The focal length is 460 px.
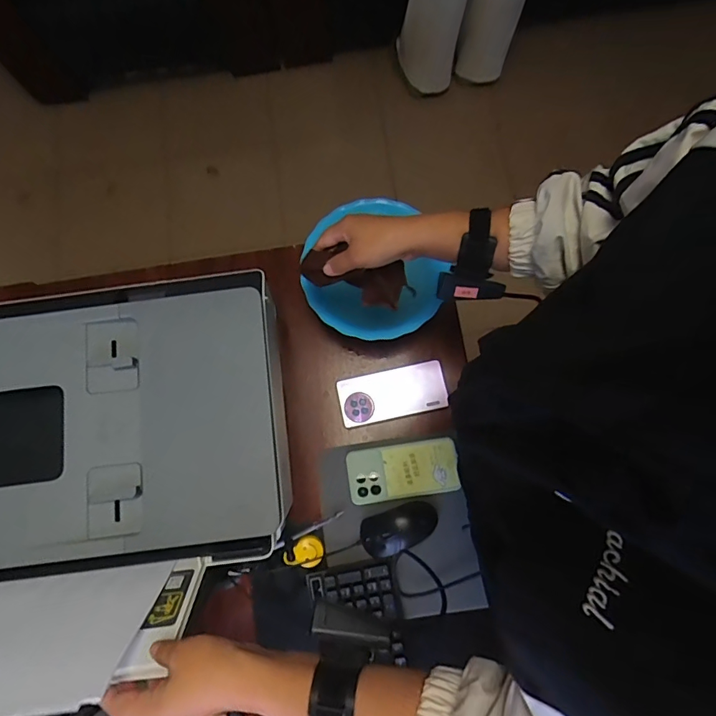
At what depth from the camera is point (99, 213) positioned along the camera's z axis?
5.931 ft

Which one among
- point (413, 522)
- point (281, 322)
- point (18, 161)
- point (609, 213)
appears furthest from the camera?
point (18, 161)

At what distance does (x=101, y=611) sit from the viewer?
49.3cm

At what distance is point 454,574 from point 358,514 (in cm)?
15.6

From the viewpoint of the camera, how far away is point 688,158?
0.806ft

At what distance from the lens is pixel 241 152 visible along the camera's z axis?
6.019 feet

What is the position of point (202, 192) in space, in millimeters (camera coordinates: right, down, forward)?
(-615, -655, 1829)

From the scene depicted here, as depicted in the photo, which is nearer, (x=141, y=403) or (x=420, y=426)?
(x=141, y=403)

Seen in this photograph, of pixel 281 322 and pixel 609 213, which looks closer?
pixel 609 213

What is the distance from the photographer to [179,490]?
0.53 m

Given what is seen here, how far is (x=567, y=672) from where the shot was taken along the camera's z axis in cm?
20.9

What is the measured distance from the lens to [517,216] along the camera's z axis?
452 millimetres

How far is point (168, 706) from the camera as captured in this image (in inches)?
14.29

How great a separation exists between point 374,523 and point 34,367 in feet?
1.59

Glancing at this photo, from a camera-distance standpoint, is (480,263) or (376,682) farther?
(480,263)

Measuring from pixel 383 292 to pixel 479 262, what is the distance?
0.14 m

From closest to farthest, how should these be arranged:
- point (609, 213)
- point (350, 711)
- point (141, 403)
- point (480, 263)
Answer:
1. point (350, 711)
2. point (609, 213)
3. point (480, 263)
4. point (141, 403)

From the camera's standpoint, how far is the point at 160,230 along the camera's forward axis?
1852mm

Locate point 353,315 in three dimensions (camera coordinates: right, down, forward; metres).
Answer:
(-0.006, -0.062, 0.673)

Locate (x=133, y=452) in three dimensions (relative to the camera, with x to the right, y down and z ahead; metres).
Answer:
(-0.260, 0.110, 0.537)

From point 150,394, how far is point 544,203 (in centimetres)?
47.3

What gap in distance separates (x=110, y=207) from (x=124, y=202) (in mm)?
60

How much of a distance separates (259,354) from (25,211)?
1758 mm
